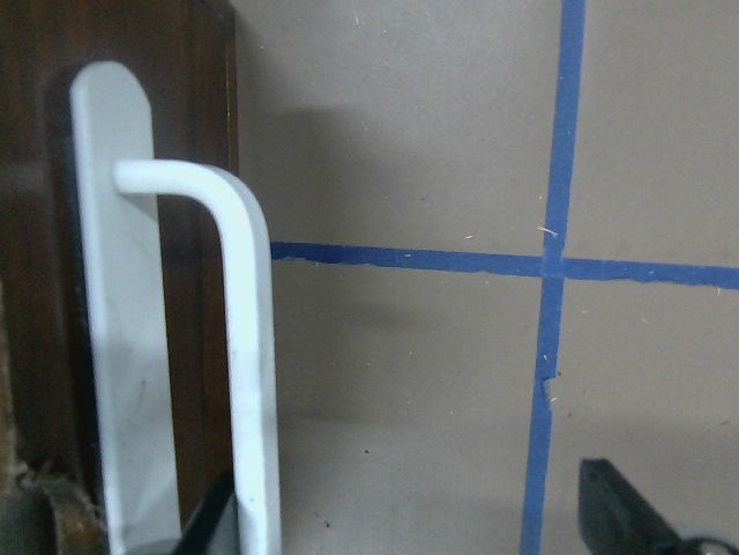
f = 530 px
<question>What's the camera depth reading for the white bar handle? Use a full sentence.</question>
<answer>The depth of the white bar handle is 132mm.</answer>
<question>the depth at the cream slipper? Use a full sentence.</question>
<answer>I can't answer that: there isn't a cream slipper in the photo.</answer>
